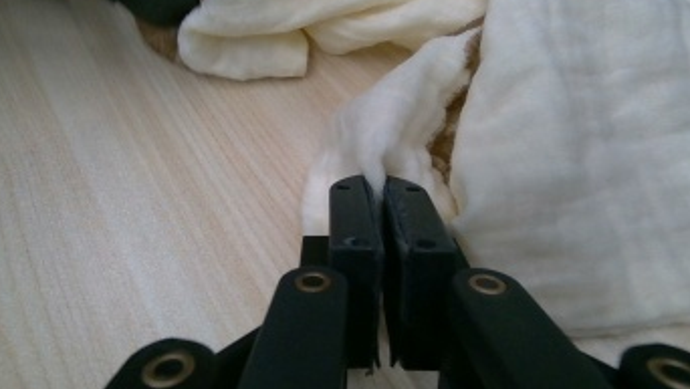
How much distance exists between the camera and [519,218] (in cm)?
9.1

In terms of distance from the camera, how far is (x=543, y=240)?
0.091 meters

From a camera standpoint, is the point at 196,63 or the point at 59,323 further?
the point at 196,63

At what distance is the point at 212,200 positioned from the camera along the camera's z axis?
0.128 m

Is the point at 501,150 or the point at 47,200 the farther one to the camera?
the point at 47,200

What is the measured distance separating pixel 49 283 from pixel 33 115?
0.063 m

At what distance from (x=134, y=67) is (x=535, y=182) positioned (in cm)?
13.6

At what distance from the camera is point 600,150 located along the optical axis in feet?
0.326

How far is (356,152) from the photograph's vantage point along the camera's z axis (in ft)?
0.339

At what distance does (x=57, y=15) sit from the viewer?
0.544ft

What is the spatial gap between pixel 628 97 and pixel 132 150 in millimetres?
140

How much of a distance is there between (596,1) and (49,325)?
0.168m

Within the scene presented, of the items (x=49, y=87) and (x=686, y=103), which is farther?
(x=49, y=87)

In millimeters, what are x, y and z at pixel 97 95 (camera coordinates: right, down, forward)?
(-86, -34, 148)

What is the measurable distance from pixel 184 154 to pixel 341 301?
9.1 centimetres

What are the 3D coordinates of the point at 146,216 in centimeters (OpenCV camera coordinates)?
(-5.9, 0.7, 12.8)

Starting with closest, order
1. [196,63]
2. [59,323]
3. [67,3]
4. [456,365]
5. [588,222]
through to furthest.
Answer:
[456,365] → [588,222] → [59,323] → [196,63] → [67,3]

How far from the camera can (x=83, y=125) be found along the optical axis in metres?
0.143

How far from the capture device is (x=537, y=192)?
0.300 ft

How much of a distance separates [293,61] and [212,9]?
0.096ft

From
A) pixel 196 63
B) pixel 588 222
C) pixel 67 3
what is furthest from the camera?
pixel 67 3

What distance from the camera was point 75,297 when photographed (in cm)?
11.9

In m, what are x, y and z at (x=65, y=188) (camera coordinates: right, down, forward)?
(-0.088, -0.002, 0.134)
